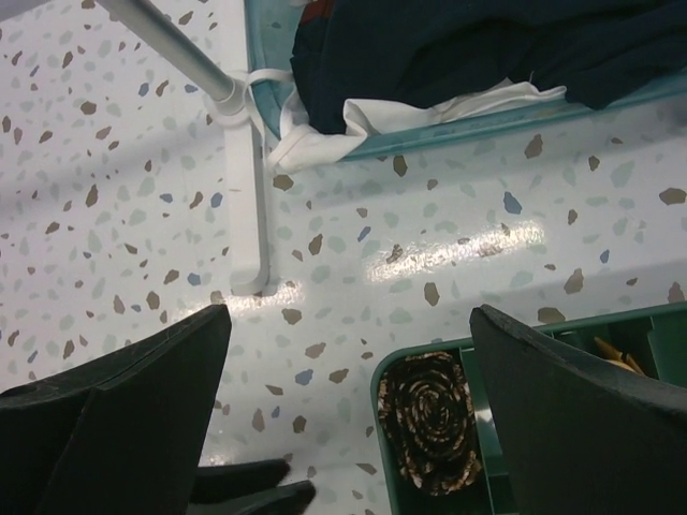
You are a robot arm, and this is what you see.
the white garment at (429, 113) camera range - 30.2 cm
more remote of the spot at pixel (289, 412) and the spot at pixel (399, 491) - the spot at pixel (289, 412)
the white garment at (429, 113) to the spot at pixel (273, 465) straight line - 28.1 cm
